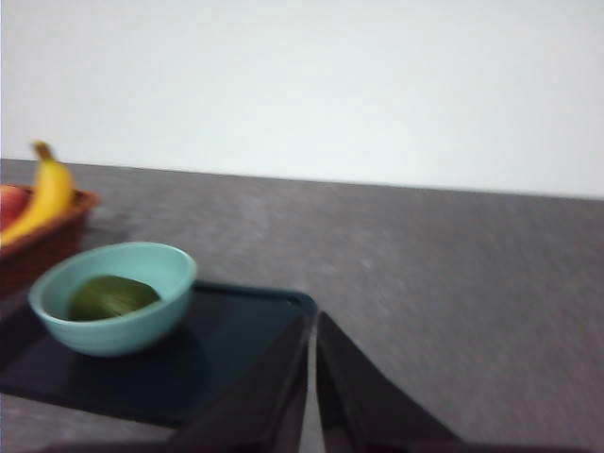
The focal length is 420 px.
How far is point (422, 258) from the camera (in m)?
0.503
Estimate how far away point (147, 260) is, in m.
0.403
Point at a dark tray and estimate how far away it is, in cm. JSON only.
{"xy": [162, 384], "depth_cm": 32.3}
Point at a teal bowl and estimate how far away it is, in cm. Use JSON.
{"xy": [162, 266], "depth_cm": 39.9}
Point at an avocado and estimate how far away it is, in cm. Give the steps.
Pixel: (108, 296)
Edges: (69, 302), (152, 288)
Size in the image = √((152 - 69)² + (302 - 288)²) = 84 px
Physical size ≈ 6.5 cm
Distance = focal length · physical size / size in the image = 420 · 6.5 / 84 = 32.5 cm
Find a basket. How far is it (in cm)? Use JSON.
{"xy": [28, 257], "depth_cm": 44.0}
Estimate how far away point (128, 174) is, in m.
0.793
